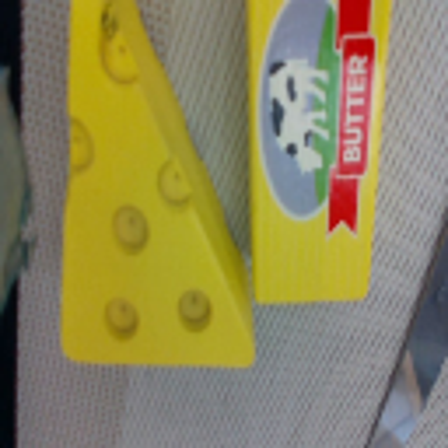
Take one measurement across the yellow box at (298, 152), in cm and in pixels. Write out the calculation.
Physical size ≈ 3.3 cm
Edge pixels: (253, 152), (379, 152)
Size in pixels = 379 − 253 = 126 px
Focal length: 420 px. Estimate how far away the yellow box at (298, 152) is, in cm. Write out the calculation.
Distance = focal length × physical size / size in pixels = 420 × 3.3 / 126 = 11.0 cm
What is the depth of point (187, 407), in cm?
15.2
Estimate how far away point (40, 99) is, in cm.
11.8
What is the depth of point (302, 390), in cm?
15.3
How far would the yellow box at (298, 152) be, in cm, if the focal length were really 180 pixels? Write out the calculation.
Distance = focal length × physical size / size in pixels = 180 × 3.3 / 126 = 4.7 cm
